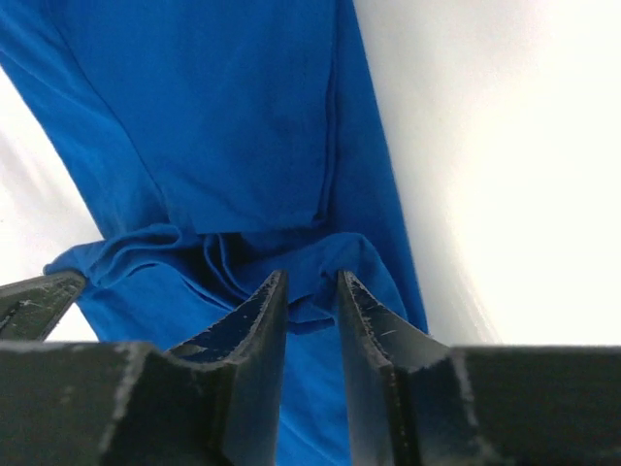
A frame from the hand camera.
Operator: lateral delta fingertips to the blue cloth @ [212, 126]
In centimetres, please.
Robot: left 5.4
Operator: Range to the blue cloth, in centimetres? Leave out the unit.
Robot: 20.2
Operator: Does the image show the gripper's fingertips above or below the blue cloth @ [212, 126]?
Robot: below
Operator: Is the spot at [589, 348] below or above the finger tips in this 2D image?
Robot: below
